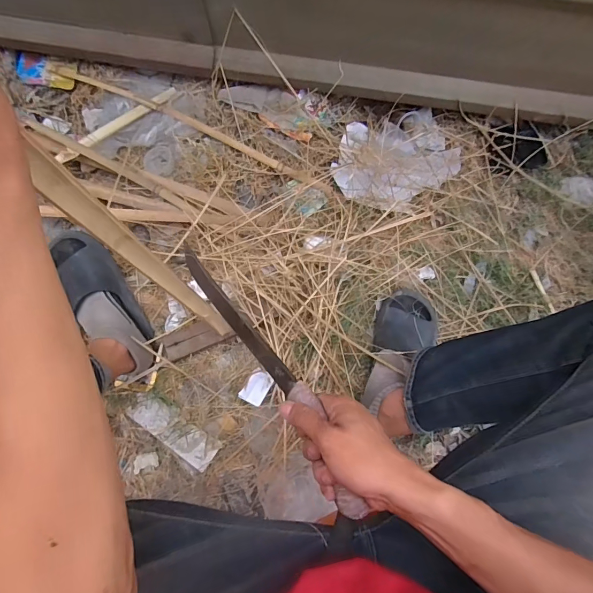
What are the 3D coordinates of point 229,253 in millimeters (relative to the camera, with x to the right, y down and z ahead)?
(-137, -88, 802)

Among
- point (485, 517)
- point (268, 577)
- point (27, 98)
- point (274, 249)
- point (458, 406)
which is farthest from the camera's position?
point (27, 98)

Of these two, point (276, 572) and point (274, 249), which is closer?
point (276, 572)

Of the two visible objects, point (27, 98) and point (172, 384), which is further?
point (27, 98)

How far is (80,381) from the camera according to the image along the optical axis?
241 millimetres

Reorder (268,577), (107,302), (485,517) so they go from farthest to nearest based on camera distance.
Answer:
(107,302) > (268,577) > (485,517)

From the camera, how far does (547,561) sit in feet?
1.006

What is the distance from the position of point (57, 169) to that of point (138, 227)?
60.0 cm

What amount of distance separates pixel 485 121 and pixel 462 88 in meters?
0.113

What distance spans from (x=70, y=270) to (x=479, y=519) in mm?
762

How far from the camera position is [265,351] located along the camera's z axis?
45.1 centimetres

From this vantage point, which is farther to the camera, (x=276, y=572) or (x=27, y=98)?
(x=27, y=98)

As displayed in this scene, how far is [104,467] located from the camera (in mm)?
252

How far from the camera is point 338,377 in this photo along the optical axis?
75.5cm

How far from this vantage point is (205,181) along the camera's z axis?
86.9 centimetres

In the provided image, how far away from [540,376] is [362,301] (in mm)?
383

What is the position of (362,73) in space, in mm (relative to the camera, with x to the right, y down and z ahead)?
(155, -529, 912)

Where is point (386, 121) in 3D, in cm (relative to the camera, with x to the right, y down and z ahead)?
(20.2, -39.3, 86.5)

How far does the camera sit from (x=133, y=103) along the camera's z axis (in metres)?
0.888

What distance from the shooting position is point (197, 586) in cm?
36.4

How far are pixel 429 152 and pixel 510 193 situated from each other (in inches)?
8.04

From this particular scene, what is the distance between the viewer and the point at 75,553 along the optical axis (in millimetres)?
236

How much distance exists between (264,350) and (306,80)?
0.677m
